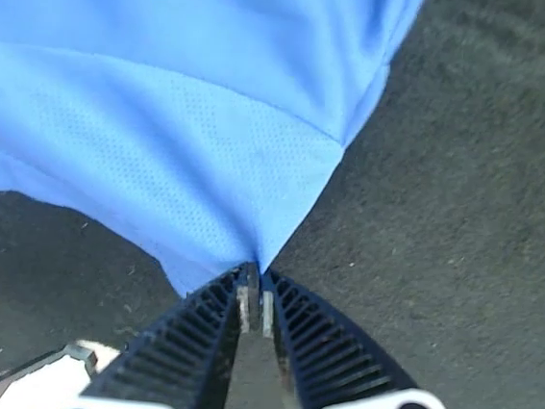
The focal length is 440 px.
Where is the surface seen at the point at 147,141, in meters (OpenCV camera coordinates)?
(-0.038, -0.019, 0.135)

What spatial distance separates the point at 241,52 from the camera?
0.426 ft

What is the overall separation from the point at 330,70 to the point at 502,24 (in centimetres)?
5.1

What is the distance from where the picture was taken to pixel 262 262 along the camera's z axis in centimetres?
13.7

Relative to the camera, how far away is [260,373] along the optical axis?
210mm

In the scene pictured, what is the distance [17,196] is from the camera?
0.18m

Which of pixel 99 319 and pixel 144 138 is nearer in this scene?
pixel 144 138

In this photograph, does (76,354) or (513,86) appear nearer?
(513,86)

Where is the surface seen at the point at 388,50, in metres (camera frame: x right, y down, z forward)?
(0.034, -0.045, 0.129)

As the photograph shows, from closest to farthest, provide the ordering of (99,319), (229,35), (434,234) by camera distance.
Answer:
(229,35), (434,234), (99,319)

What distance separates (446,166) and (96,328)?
0.17 meters

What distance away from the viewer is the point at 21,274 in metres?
0.20

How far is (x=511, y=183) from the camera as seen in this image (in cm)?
15.0

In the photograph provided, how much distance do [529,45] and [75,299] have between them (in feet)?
0.67

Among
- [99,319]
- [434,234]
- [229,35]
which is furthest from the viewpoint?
[99,319]

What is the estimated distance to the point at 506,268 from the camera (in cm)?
16.6

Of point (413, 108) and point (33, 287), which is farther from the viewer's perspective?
point (33, 287)

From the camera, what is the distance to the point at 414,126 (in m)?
0.14

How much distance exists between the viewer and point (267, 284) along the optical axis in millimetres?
122

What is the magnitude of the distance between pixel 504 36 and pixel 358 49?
44 mm

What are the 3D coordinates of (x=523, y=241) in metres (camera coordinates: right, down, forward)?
(0.092, 0.013, 0.160)

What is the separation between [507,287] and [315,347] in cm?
11.1
